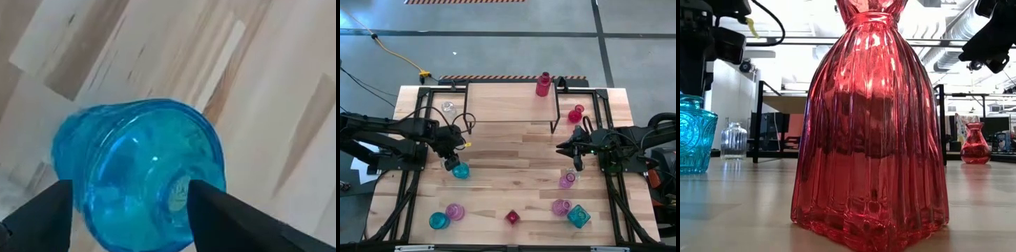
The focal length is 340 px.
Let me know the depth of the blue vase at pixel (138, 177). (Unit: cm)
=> About 13.0 centimetres
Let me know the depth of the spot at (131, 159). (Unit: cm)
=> About 13.1 centimetres
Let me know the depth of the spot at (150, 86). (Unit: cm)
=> About 22.5 centimetres
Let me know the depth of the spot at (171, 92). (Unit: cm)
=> About 23.5 centimetres
